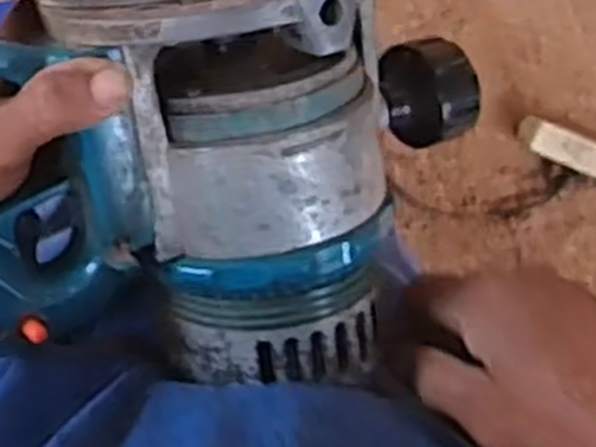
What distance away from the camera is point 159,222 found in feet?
1.306

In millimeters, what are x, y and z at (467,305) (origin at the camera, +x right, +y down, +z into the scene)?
(69, 35, 460)

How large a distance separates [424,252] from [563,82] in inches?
11.21

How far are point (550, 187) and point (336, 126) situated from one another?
1040mm

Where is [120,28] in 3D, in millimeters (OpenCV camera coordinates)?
(-64, -71, 348)

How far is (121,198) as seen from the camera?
15.34 inches

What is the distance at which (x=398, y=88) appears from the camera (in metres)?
0.460

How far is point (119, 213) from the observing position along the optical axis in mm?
392

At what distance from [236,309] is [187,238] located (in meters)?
0.037

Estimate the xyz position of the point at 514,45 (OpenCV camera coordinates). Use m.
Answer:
(0.267, -0.233, 1.349)

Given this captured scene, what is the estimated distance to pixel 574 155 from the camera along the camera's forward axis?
1346 mm

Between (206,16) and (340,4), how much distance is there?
4.8 centimetres

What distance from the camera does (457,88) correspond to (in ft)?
1.508

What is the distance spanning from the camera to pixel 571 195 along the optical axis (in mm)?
1404

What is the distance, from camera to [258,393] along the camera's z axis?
16.62 inches

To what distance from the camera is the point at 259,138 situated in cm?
38.6
